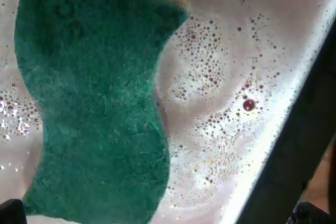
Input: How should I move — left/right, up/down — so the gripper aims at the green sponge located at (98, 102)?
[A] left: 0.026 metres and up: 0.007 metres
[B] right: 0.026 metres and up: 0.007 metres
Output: [A] left: 0.026 metres and up: 0.007 metres
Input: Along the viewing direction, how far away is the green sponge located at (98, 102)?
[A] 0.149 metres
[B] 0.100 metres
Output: [A] 0.149 metres
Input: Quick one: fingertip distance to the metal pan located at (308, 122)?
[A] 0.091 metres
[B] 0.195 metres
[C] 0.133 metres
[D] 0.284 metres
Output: [C] 0.133 metres
